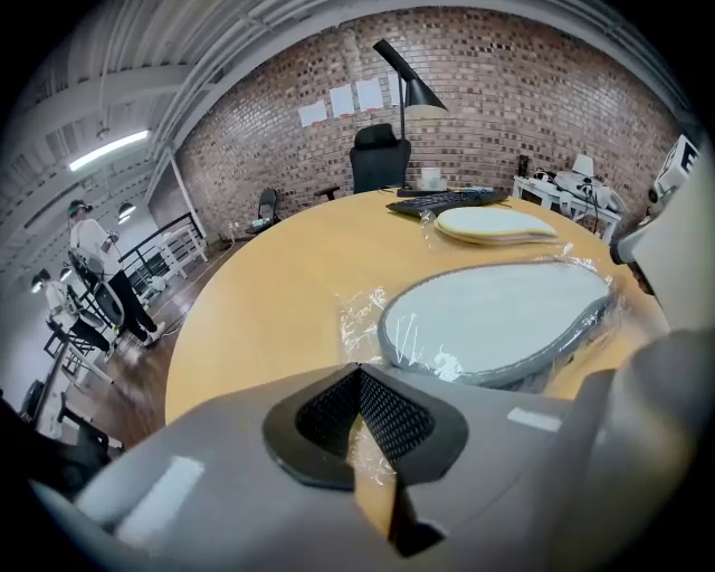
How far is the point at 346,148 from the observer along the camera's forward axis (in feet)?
4.653

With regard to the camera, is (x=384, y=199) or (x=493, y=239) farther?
(x=384, y=199)

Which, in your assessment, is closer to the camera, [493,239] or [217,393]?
[217,393]

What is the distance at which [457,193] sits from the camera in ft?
1.265

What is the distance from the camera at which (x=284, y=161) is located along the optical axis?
1.683 m

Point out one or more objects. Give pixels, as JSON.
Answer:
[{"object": "slipper", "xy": [503, 320]}]

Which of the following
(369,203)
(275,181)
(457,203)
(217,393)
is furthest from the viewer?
(275,181)

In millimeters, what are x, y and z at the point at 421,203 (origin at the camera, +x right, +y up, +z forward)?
(146, 180, 343)

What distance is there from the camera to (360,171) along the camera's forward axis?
4.086 feet

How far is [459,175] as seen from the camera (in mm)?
1250

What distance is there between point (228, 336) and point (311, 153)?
6.786ft

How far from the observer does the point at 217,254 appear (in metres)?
2.746

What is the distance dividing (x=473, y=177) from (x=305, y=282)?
1796 mm

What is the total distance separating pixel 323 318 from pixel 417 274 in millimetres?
125

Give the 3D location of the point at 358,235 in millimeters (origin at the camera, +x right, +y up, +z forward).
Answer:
(3, 95, 320)

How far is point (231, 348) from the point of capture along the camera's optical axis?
15.6 cm

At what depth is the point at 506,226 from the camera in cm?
21.5

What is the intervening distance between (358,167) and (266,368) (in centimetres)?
152.7
